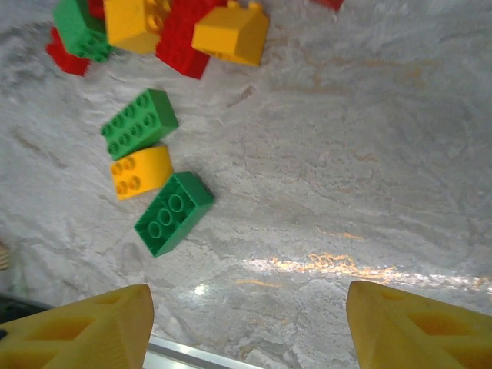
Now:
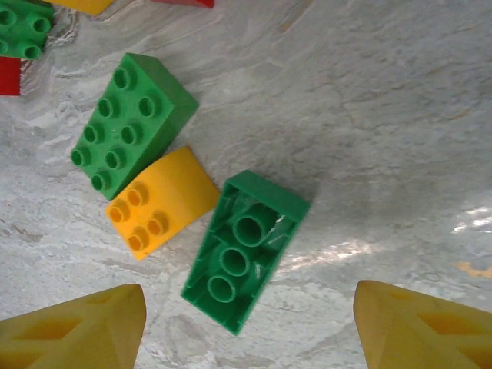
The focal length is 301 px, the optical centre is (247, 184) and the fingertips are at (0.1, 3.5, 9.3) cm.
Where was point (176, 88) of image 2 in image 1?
[169, 114]
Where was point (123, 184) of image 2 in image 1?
[124, 154]
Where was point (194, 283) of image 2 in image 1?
[143, 223]
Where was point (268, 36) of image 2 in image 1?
[221, 106]
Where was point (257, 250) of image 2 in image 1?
[179, 215]
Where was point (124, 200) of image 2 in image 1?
[121, 164]
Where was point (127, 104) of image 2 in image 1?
[138, 114]
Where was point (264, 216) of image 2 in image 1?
[185, 198]
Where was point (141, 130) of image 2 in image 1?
[142, 130]
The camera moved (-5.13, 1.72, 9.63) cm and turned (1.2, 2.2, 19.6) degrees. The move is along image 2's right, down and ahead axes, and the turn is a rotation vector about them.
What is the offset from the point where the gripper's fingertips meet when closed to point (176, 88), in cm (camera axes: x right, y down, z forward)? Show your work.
In image 1: (169, 114)
Lens distortion: small
Without the rotation = (169, 114) rotated by (-1.2, -2.2, -19.6) degrees = (139, 152)
Disparity in y = 152 - 88 = 64 px
Pixels from centre = 152 - 184 = -32 px
Depth = (focal length · move down - pixels from centre · move ahead) / disparity = (301 · 1.72 - (-32) · 9.63) / 64 = (517.72 - (-308.16)) / 64 = 825.88 / 64 = 12.9 cm
Right of the camera = (x - centre x) · depth / focal length = (176 - 247) · 12.9 / 301 = -3.0 cm
Down from the camera = (y - centre y) · depth / focal length = (88 - 184) · 12.9 / 301 = -4.1 cm
Offset = (right, down, depth) - fingertips = (-3.0, -4.1, 12.9) - (0.1, 3.5, 9.3) = (-3.1, -7.6, 3.6) cm
Would closing now pinch that exact spot? no
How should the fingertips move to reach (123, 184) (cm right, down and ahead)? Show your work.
In image 1: (124, 154)
Lens distortion: small
Without the rotation = (124, 154) rotated by (-1.2, -2.2, -19.6) degrees = (109, 205)
Disparity in y = 205 - 184 = 21 px
Pixels from centre = 205 - 184 = 21 px
Depth = (focal length · move down - pixels from centre · move ahead) / disparity = (301 · 1.72 - 21 · 9.63) / 21 = (517.72 - 202.23) / 21 = 315.49 / 21 = 15.0 cm
Right of the camera = (x - centre x) · depth / focal length = (123 - 247) · 15.0 / 301 = -6.2 cm
Down from the camera = (y - centre y) · depth / focal length = (184 - 184) · 15.0 / 301 = 0.0 cm
Offset = (right, down, depth) - fingertips = (-6.2, 0.0, 15.0) - (0.1, 3.5, 9.3) = (-6.3, -3.5, 5.7) cm
Would closing now pinch that exact spot? no
